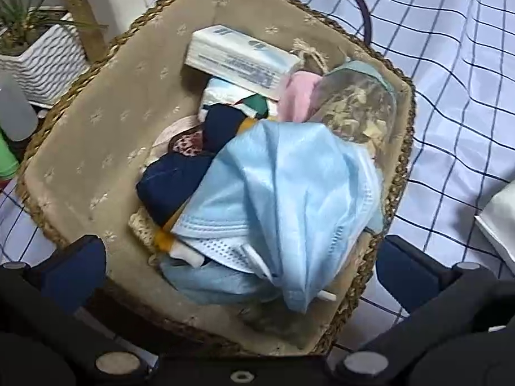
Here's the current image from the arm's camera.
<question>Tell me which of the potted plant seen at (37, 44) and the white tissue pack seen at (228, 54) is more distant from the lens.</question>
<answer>the potted plant</answer>
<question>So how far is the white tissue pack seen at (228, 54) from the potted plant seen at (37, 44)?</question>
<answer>38.8 cm</answer>
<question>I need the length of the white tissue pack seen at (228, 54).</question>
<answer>7.3 cm</answer>
